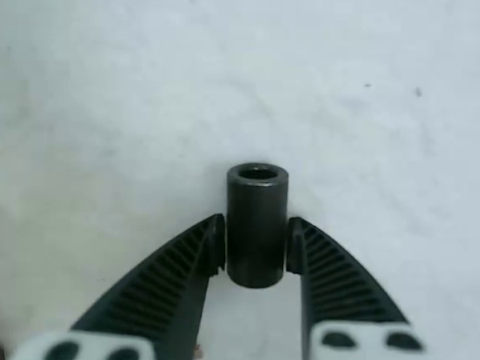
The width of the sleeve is 20 millimetres.
